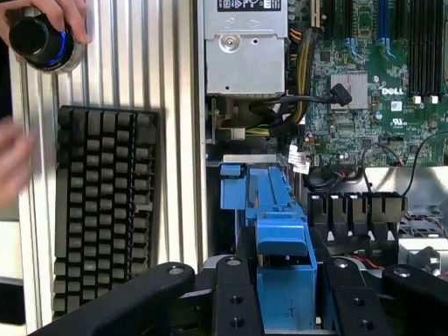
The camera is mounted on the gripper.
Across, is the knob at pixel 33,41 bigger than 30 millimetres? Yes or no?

Yes.

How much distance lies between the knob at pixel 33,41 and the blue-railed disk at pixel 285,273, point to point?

415 millimetres.

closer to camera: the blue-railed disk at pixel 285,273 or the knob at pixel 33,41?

The blue-railed disk.

